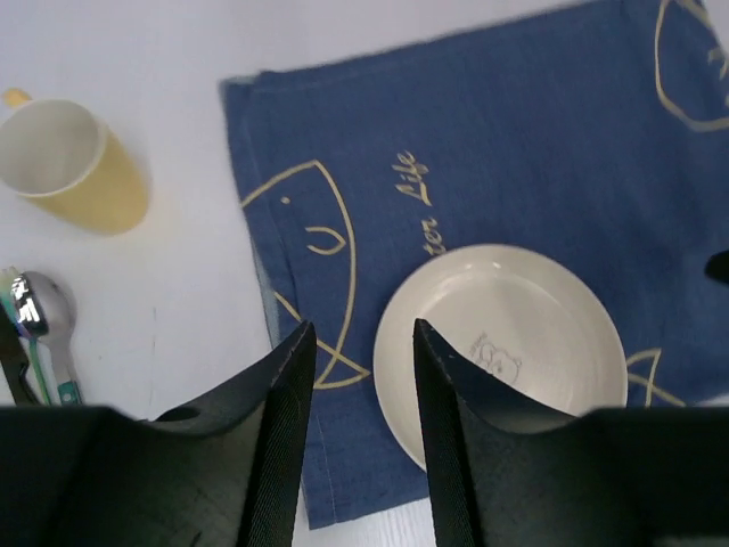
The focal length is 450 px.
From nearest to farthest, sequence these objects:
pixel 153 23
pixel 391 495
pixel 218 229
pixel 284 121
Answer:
pixel 391 495 < pixel 218 229 < pixel 284 121 < pixel 153 23

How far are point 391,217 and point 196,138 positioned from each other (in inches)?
8.05

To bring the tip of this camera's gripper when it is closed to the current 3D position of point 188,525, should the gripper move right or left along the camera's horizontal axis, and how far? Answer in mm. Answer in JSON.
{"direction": "left", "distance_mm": 20}

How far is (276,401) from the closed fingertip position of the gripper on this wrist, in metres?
0.067

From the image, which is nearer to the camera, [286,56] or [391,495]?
[391,495]

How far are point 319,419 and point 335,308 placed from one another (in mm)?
92

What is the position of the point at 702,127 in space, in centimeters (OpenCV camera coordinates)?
(34.1, -15.3, 45.0)

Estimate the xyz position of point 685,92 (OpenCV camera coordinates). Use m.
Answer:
(0.333, -0.193, 0.463)

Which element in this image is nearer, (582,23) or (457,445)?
(457,445)

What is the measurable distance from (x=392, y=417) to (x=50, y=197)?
292 millimetres

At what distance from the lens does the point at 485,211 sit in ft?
1.358

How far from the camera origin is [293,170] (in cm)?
41.9

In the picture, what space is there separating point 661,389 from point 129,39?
60.9cm

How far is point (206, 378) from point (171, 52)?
338mm

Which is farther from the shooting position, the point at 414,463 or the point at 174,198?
the point at 174,198

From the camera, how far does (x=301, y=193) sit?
0.413 m

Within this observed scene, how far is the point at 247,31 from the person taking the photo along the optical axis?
18.50 inches

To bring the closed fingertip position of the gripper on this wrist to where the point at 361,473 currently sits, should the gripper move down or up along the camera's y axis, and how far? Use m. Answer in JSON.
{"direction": "down", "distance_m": 0.134}

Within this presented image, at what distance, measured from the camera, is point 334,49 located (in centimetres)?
46.6

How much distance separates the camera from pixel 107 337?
0.371 metres

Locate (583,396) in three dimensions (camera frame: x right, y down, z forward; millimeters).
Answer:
(174, 96, 358)

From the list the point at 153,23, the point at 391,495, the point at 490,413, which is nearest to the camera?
the point at 490,413

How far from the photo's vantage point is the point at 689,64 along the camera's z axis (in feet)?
1.558

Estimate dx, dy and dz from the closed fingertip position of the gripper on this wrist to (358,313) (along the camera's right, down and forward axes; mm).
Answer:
(-7, 14, 231)

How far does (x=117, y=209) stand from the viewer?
1.168 feet

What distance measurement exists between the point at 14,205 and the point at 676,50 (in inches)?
27.07

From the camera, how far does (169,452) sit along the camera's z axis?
0.045 meters
